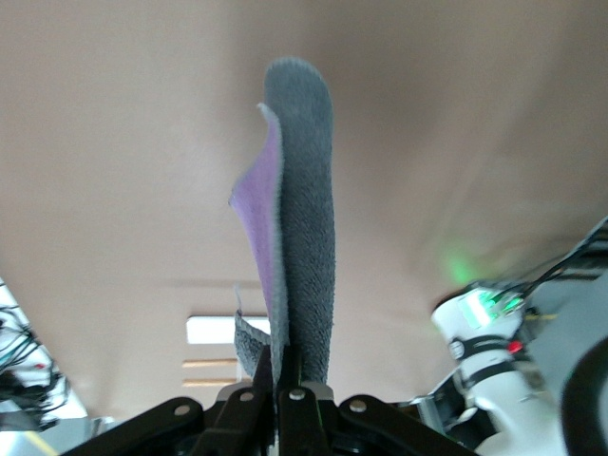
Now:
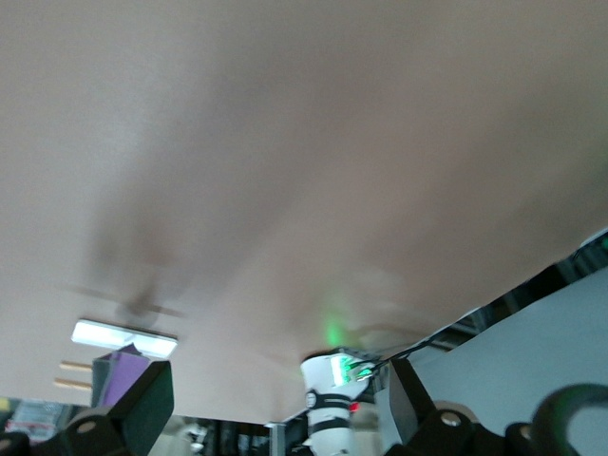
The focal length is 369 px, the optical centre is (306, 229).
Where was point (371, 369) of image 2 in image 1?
[521, 296]
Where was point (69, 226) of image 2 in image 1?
[145, 208]
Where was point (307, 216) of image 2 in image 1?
[388, 108]
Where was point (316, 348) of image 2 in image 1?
[444, 291]
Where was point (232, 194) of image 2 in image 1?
hidden
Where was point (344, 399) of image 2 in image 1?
[497, 339]
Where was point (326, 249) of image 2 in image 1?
[423, 149]
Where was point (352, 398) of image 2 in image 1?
[508, 337]
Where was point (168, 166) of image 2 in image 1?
[215, 95]
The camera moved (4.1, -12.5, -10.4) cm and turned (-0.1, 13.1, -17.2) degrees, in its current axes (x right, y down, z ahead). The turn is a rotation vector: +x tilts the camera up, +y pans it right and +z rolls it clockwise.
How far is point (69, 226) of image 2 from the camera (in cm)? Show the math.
Same point in image 1: (145, 208)
Lens distortion: small
Without the rotation = (145, 208) rotated by (0.1, -13.1, 17.2) degrees = (49, 138)
Shift in y = 138 − 226 = -88 px
Pixels from centre = 138 − 229 = -91 px
Depth = (focal length × move down − pixels from centre × move ahead) / shift = (369 × (-12.5) − (-91) × (-10.4)) / (-88) = (-4612.5 − 946.4) / (-88) = -5558.9 / (-88) = 63.2 cm
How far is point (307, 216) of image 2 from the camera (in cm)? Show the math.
Same point in image 1: (388, 108)
Lens distortion: small
Without the rotation = (388, 108) rotated by (0.1, -13.1, 17.2) degrees = (334, 128)
Shift in y = 128 − 216 = -88 px
Pixels from centre = 128 − 229 = -101 px
Depth = (focal length × move down − pixels from centre × move ahead) / shift = (369 × (-12.5) − (-101) × (-10.4)) / (-88) = (-4612.5 − 1050.4) / (-88) = -5662.9 / (-88) = 64.4 cm
